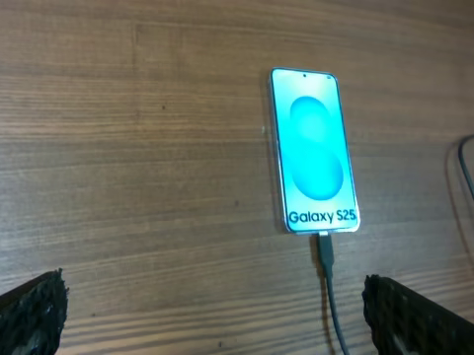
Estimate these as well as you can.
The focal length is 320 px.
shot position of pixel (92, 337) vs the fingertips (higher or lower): Lower.
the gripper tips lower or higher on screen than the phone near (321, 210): Lower.
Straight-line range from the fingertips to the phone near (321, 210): 19.0 cm.
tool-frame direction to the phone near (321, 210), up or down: Down.
